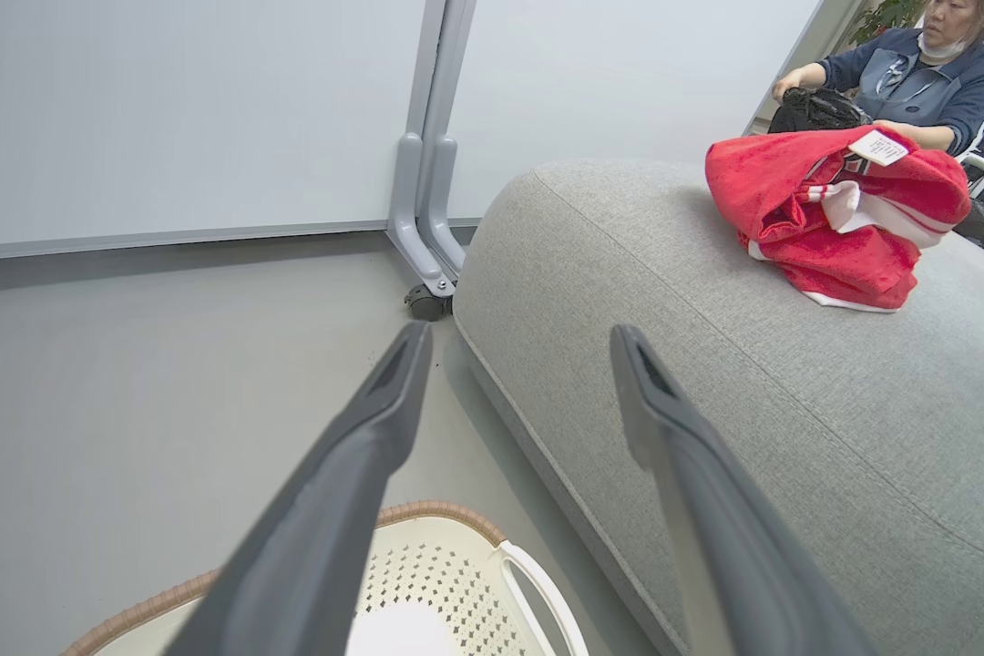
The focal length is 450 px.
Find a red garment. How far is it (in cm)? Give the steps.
Location: (837, 215)
Opposite edges: (753, 136), (919, 254)
Size in pixels = sqrt((919 - 753)^2 + (254 - 136)^2) = 204 px
Physical size: about 16.6 cm
Depth = focal length * physical size / size in pixels = 450 * 16.6 / 204 = 36.6 cm
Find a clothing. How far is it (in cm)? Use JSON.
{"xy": [927, 97], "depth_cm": 136.5}
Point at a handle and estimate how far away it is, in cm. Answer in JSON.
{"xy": [513, 554], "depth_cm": 33.1}
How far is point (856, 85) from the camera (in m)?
1.540
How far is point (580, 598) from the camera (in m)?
0.472
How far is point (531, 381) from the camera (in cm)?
45.9
